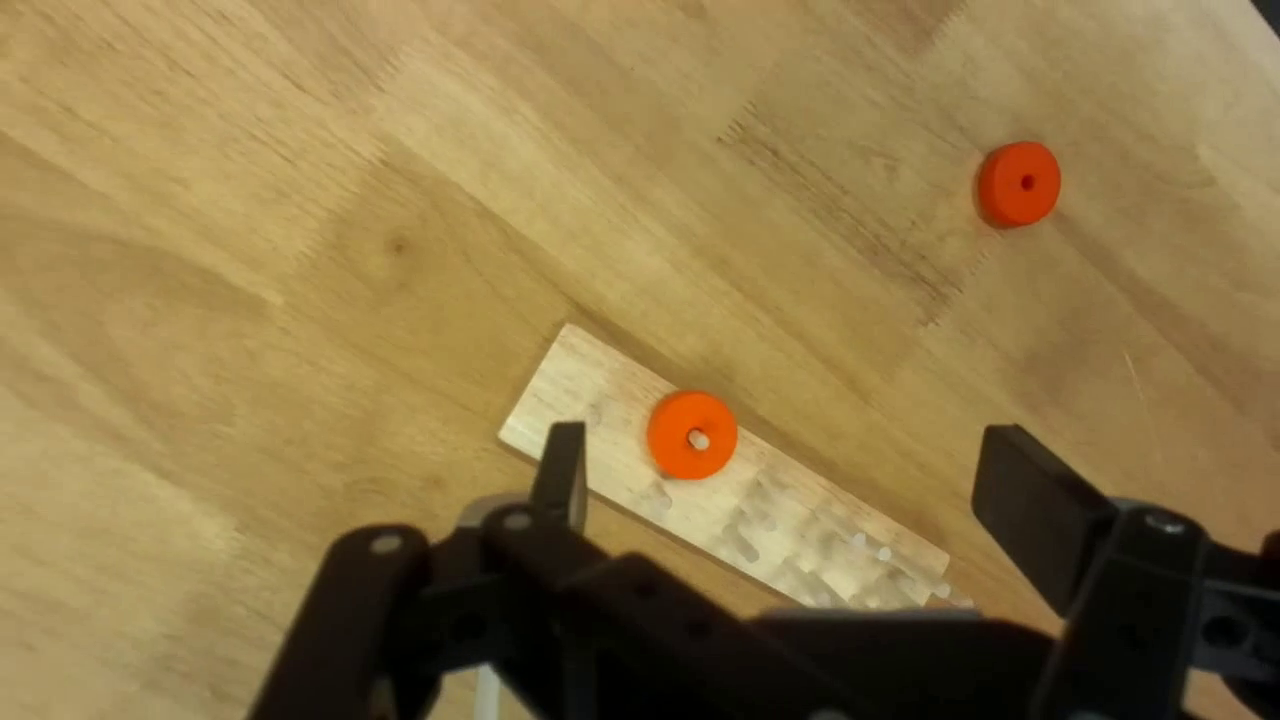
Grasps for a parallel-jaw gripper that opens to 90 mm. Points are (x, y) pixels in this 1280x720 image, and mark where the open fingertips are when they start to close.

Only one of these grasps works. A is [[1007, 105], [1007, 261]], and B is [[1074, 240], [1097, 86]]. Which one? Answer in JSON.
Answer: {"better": "A", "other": "misses"}

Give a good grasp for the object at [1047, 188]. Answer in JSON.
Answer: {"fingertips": [[1011, 118], [1014, 247]]}

